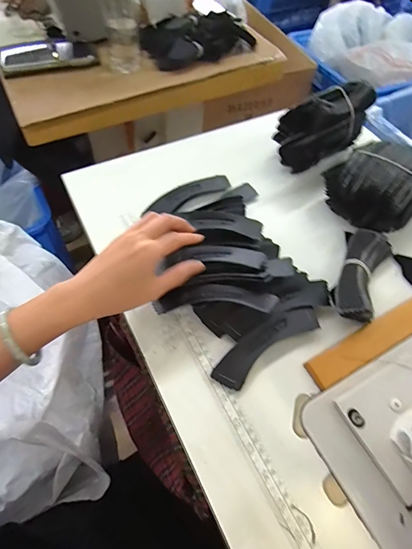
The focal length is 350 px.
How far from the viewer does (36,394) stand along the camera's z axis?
0.425 meters

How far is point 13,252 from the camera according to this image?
0.594 m

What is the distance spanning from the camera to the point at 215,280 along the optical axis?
0.405 meters

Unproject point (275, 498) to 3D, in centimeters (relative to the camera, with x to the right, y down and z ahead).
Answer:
(6.3, 20.3, 33.2)

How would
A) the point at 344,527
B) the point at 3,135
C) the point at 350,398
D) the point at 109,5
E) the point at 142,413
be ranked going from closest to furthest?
the point at 344,527
the point at 350,398
the point at 142,413
the point at 109,5
the point at 3,135

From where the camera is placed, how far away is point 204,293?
39.8cm

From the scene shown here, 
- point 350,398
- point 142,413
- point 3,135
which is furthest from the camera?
point 3,135

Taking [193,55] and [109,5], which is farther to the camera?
[193,55]

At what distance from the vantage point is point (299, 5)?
1686 mm

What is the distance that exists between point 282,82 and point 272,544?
116.4 cm

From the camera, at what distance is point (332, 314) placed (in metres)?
0.424

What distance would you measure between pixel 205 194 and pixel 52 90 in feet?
1.129

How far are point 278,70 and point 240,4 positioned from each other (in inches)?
28.95

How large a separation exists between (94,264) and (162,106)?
0.454m

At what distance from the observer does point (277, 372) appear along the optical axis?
0.390 meters

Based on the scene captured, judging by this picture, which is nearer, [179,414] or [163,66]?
[179,414]

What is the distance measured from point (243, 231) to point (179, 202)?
11.0 cm

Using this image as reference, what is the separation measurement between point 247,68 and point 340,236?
16.45 inches

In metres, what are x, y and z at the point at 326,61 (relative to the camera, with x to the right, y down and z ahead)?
(0.382, -0.680, 1.078)

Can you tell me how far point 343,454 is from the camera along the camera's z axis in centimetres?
34.9

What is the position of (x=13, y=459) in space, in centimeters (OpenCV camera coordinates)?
(-25.3, 24.3, 47.0)

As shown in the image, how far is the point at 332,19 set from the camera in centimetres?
112.1

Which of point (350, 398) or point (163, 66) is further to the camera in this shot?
point (163, 66)
